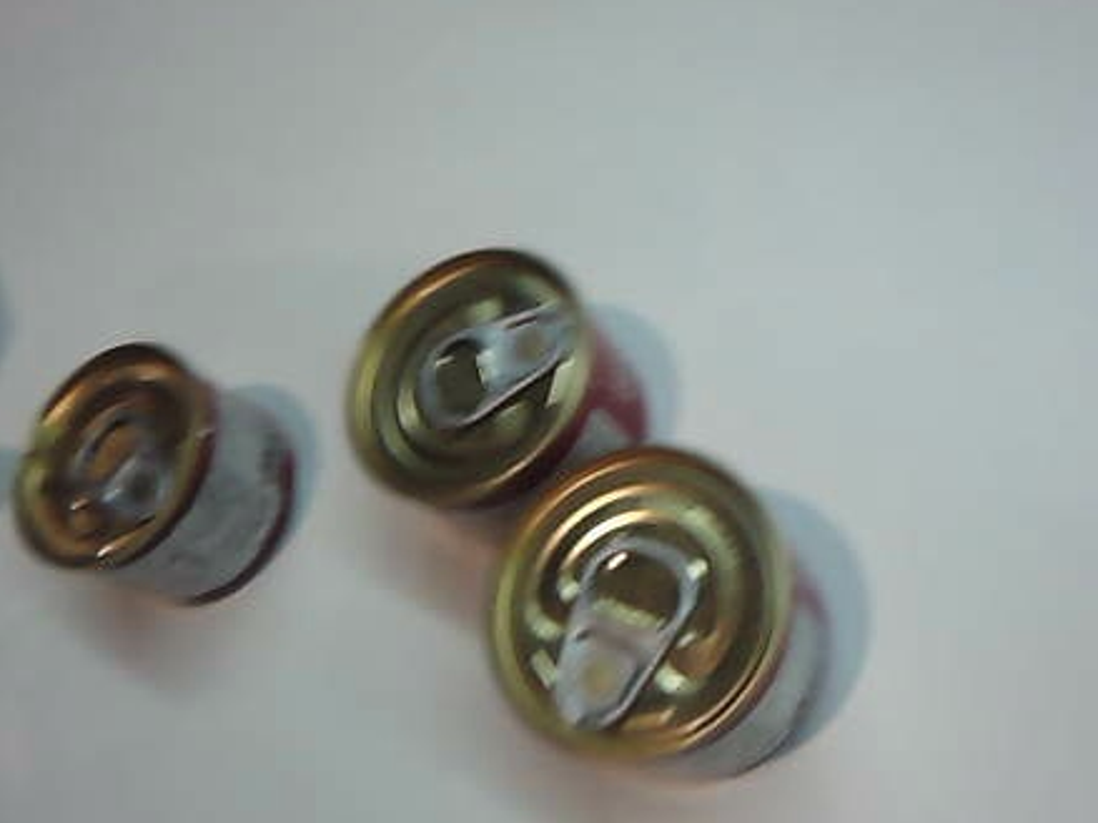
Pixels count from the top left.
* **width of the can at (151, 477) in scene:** 6.3 cm
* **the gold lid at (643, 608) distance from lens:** 19.3 cm
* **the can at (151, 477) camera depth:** 25.5 cm
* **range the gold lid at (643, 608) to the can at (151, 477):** 12.2 cm
